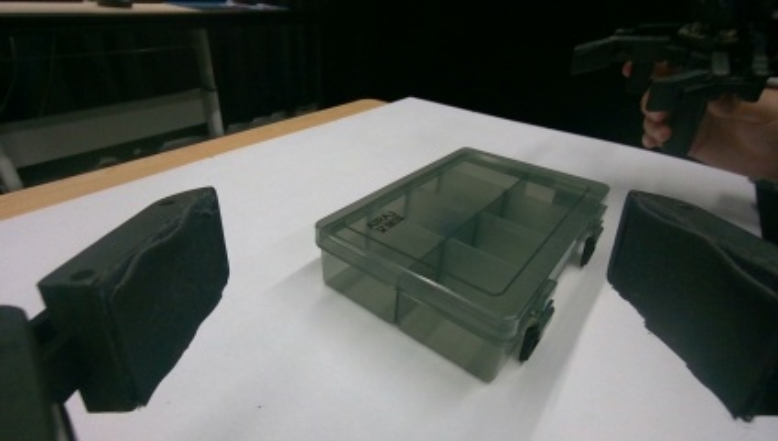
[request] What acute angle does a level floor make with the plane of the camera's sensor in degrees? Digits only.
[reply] 60
